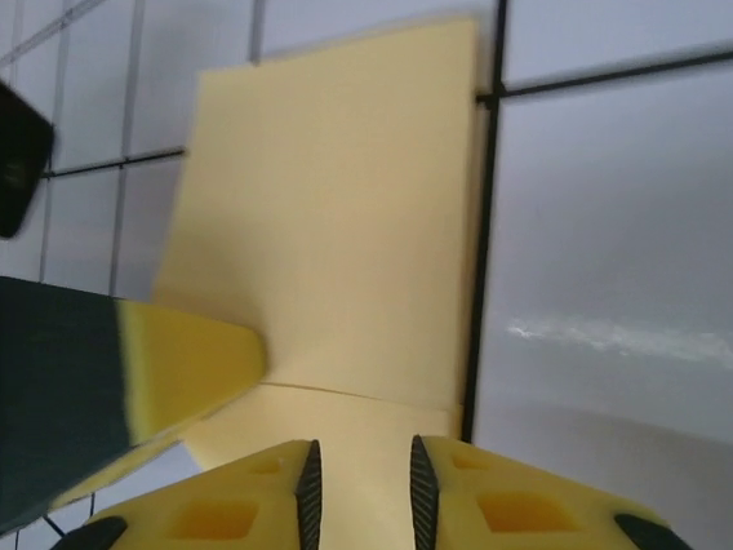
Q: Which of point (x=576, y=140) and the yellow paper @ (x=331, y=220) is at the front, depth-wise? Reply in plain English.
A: The nearer one is point (x=576, y=140).
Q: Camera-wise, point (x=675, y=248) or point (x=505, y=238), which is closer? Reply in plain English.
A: Point (x=675, y=248) is in front.
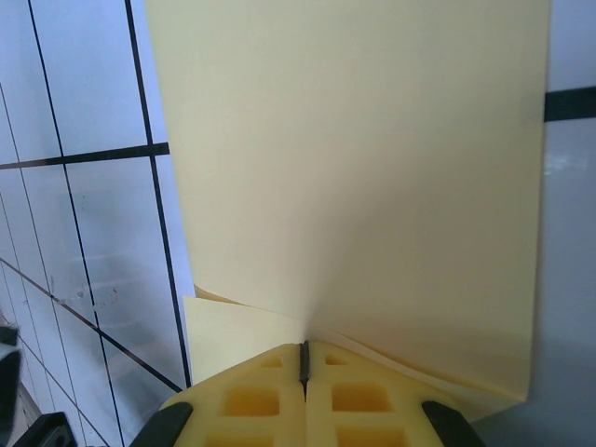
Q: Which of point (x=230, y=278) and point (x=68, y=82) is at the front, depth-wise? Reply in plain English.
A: The nearer one is point (x=230, y=278).
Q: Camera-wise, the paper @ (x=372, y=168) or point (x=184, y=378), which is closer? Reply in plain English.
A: The paper @ (x=372, y=168) is in front.
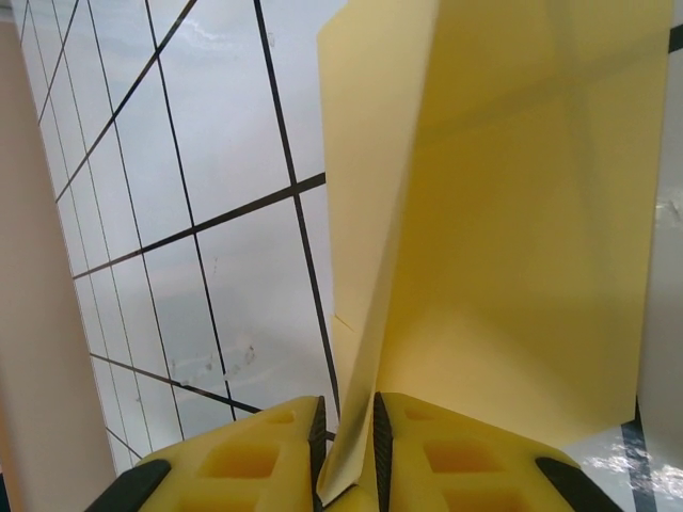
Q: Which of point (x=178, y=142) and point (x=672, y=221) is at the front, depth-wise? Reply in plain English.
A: The nearer one is point (x=672, y=221).
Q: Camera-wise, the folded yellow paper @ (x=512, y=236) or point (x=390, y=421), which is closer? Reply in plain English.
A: Point (x=390, y=421) is in front.
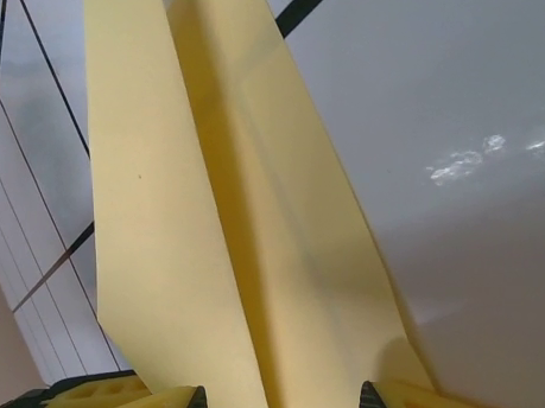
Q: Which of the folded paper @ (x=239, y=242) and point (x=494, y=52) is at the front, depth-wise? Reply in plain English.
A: The nearer one is point (x=494, y=52).
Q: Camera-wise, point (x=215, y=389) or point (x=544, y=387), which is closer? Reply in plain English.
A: Point (x=544, y=387) is in front.
